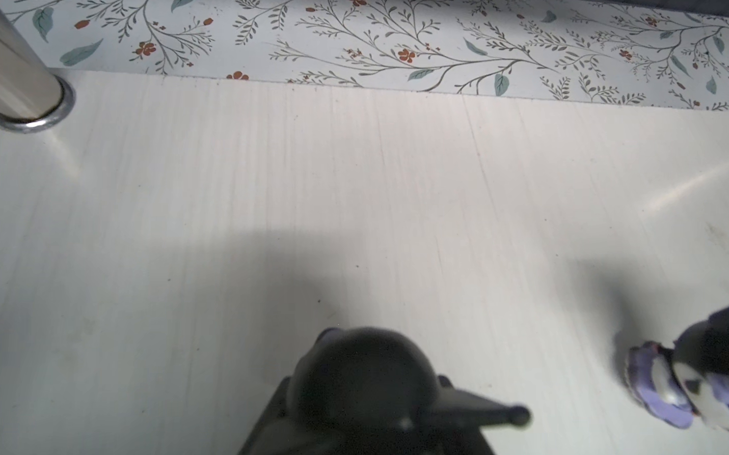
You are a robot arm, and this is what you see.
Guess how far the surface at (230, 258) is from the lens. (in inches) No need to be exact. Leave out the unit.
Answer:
6
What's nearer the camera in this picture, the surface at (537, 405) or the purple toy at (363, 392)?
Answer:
purple toy at (363, 392)
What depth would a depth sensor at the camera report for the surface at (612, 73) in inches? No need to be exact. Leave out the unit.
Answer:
14
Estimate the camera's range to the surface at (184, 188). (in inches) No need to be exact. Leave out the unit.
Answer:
6
